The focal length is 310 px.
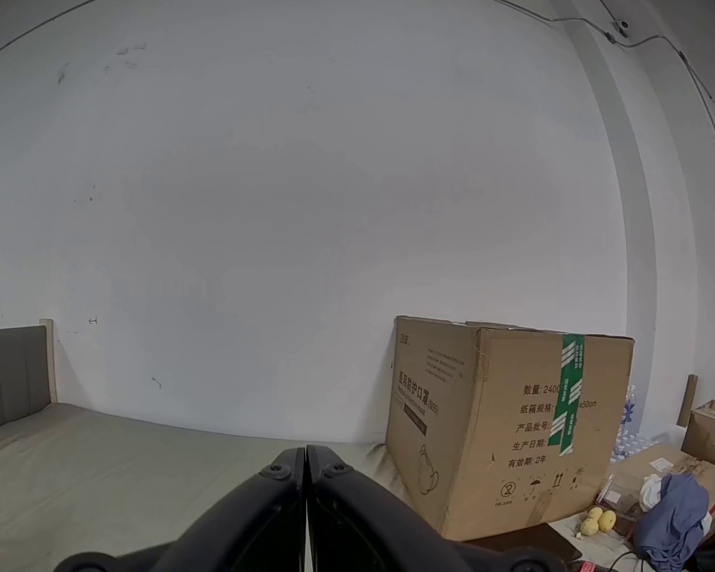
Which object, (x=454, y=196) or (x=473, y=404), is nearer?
(x=473, y=404)

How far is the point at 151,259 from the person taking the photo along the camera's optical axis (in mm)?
1034

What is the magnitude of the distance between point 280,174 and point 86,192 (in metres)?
0.919

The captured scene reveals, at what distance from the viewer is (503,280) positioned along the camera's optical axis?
1.232 m

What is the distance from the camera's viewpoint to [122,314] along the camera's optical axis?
39.33 inches

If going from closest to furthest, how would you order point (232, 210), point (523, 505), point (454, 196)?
point (523, 505)
point (232, 210)
point (454, 196)

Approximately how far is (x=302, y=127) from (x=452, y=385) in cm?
108.4

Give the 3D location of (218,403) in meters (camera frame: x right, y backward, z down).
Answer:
(-0.524, -1.036, 0.444)

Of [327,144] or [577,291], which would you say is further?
[577,291]

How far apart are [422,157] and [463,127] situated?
11.09 inches

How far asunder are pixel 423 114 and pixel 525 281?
0.837m

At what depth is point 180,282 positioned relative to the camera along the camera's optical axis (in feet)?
3.436

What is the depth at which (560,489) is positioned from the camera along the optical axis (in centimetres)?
56.7

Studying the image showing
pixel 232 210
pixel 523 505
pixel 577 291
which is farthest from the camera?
pixel 577 291

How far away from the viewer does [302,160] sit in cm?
114.3

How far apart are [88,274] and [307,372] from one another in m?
1.040

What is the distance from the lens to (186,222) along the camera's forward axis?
3.492 feet

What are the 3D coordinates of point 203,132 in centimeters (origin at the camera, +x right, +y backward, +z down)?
(-61.6, -109.5, -66.2)

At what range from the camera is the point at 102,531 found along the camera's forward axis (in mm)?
341

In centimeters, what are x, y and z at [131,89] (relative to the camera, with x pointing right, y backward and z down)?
(-105.6, -105.2, -102.2)

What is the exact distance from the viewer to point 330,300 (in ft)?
3.693

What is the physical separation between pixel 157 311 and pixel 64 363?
588mm

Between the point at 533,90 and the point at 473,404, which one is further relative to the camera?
the point at 533,90
